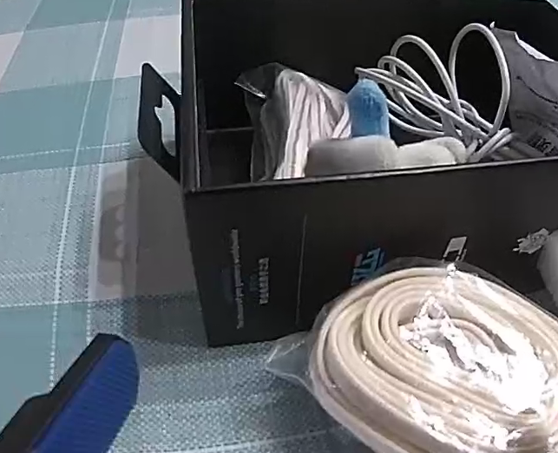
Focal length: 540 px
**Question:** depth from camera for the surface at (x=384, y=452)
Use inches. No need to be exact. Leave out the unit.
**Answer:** 5

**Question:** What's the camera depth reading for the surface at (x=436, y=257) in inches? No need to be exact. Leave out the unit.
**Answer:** 6

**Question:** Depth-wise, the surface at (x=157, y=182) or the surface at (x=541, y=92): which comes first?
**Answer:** surface at (x=541, y=92)

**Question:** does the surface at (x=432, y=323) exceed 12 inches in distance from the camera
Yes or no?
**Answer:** No.

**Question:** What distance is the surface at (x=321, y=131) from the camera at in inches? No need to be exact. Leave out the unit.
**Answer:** 8

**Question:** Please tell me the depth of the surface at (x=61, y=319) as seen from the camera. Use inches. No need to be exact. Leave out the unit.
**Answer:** 7

